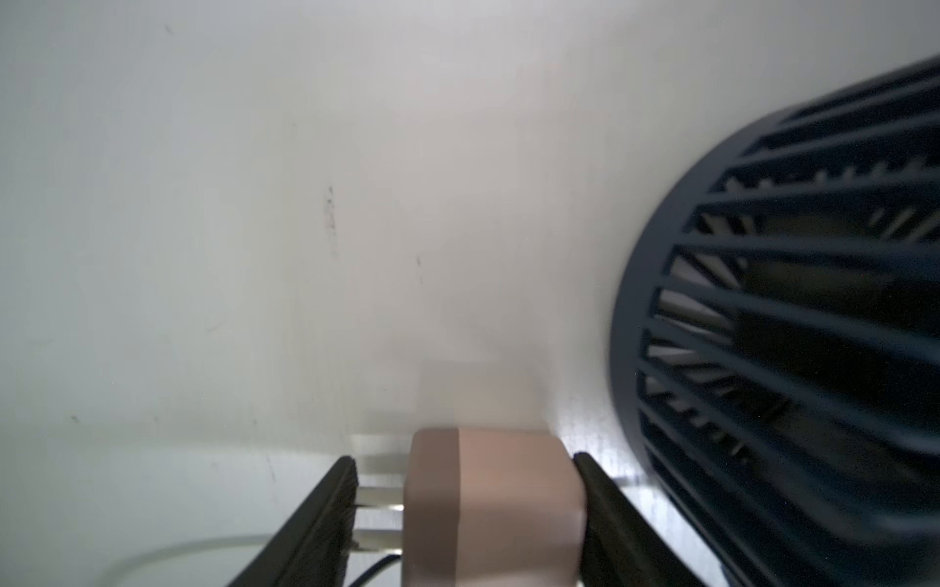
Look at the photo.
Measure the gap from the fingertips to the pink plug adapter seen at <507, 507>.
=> Around 0.025m to the pink plug adapter seen at <507, 507>.
